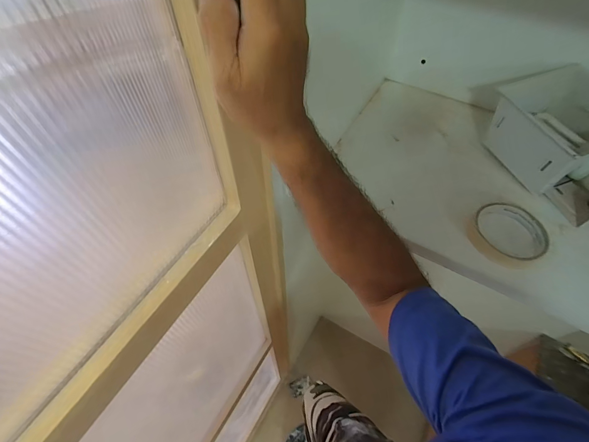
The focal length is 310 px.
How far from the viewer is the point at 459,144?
48.3 cm

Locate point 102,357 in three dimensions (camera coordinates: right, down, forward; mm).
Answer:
(-175, 125, 278)

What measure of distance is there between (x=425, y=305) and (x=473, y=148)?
0.995 feet

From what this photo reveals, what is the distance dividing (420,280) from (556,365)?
0.967 meters

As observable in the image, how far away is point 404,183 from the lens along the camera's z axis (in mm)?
458

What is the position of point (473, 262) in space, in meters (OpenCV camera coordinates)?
(0.220, 0.051, 0.374)

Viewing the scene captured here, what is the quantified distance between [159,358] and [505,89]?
964mm

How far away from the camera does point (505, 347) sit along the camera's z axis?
3.320 feet

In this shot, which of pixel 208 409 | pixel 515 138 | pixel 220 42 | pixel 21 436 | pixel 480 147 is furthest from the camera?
pixel 208 409

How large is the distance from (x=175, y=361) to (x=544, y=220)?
880 mm

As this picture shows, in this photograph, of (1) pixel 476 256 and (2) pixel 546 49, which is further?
(2) pixel 546 49

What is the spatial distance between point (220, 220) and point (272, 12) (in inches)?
9.00

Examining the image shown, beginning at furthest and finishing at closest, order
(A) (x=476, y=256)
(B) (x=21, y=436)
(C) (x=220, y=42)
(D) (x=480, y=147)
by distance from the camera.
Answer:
(D) (x=480, y=147), (A) (x=476, y=256), (B) (x=21, y=436), (C) (x=220, y=42)

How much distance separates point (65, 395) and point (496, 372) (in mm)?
355

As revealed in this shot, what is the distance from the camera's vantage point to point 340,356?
1.807 meters

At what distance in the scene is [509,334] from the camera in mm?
992

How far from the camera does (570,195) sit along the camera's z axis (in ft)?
1.397

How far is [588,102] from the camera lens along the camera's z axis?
0.428 meters

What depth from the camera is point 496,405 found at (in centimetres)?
22.4

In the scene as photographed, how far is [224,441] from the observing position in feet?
3.456

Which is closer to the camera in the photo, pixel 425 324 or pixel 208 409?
pixel 425 324

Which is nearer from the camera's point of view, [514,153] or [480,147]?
[514,153]

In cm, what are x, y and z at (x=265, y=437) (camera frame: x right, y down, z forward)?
(-14.4, 107.1, 151.0)
